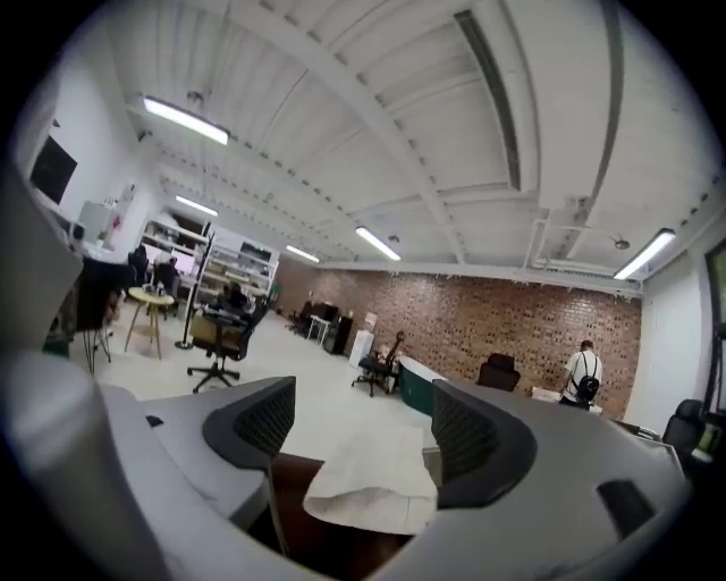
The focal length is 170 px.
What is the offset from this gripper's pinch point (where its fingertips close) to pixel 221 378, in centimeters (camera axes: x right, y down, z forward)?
(-154.2, 88.4, 130.0)

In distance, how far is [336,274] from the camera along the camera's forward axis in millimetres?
5760

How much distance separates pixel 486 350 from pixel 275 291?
621.7 cm

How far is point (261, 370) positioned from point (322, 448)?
154.4 cm

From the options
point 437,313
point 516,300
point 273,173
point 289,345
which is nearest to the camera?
point 273,173

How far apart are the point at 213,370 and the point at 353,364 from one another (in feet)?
9.62

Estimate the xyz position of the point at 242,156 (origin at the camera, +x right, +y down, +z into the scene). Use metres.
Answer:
(-1.659, -1.827, 1.643)

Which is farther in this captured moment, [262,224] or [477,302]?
[262,224]

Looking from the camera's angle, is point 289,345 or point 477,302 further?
point 289,345

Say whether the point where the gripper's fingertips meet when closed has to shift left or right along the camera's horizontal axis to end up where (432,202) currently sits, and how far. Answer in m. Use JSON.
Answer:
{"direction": "right", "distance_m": 0.816}

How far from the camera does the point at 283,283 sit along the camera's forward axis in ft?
19.09

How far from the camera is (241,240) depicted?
467.3 centimetres

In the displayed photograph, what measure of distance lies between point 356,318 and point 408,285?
5.595 ft

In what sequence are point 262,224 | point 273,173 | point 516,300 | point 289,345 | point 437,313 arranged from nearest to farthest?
point 273,173, point 516,300, point 437,313, point 289,345, point 262,224

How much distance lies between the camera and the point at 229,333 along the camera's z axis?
4.731ft

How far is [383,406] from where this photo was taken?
7.746 feet

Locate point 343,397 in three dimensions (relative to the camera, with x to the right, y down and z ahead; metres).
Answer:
(-0.335, 1.595, 2.324)

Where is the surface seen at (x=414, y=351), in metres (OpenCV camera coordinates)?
(1.019, 1.238, 3.375)

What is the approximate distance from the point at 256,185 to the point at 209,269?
2692 mm

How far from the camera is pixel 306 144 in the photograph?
157.8 cm

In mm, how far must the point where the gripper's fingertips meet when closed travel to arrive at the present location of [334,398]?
2617

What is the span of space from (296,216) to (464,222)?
3.36m

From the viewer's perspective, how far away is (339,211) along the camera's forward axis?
2.91m

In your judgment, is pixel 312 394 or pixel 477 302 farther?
pixel 477 302

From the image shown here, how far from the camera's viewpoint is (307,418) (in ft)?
5.26

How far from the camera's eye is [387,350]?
357.8cm

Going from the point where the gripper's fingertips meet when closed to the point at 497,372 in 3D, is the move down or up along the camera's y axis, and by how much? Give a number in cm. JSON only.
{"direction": "down", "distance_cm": 92.6}
